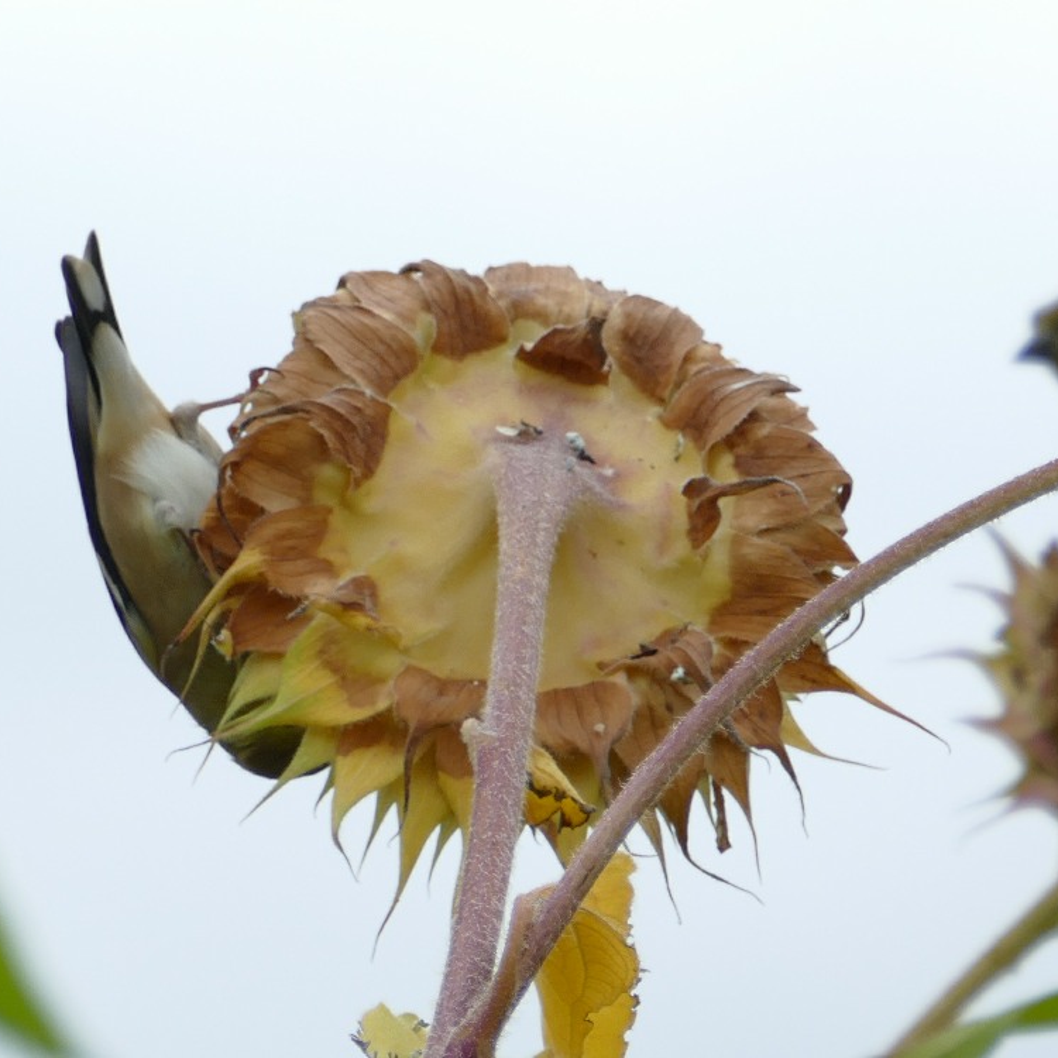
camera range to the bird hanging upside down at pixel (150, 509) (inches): 20.8
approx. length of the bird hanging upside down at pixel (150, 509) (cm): 11.2
